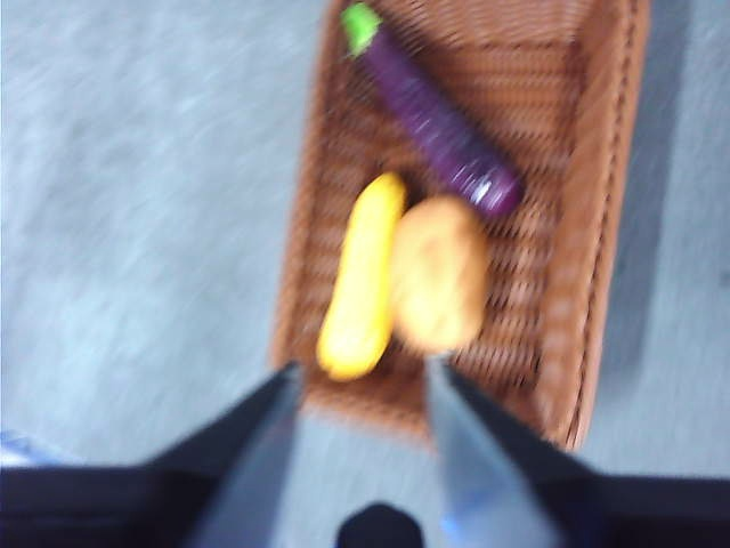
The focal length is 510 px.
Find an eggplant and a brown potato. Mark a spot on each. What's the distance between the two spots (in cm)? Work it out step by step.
Eggplant: pixel (475, 171), depth ≈ 29.9 cm
Brown potato: pixel (439, 259), depth ≈ 28.5 cm
Offset across the image ≈ 5.6 cm
Depth offset = 29.9 - 28.5 = 1.4 cm
Distance = √(offset across the image² + depth offset²) = √(5.6² + 1.4²) = 5.8 cm
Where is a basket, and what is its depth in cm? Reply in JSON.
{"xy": [543, 73], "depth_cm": 33.1}
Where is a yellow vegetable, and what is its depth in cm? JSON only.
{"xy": [358, 320], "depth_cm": 31.8}
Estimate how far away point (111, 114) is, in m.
0.53
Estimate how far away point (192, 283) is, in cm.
45.2
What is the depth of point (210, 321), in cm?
43.8
